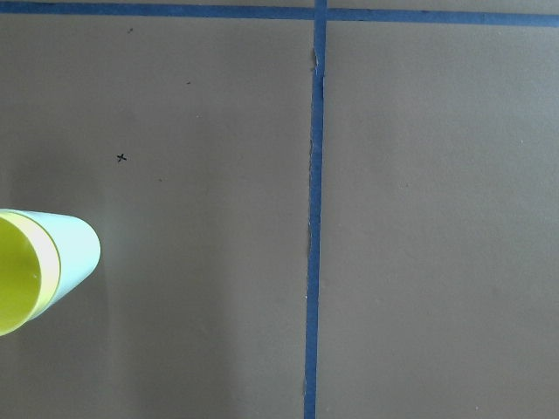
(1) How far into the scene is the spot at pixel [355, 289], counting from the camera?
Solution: 34.7 centimeters
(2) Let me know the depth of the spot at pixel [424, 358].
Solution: 35.1 centimeters
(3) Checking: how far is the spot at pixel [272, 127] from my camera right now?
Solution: 34.0 centimeters
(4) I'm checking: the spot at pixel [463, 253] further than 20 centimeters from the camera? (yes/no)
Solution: yes
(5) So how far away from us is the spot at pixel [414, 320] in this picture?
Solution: 34.9 centimeters
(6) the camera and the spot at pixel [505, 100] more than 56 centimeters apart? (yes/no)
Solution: no
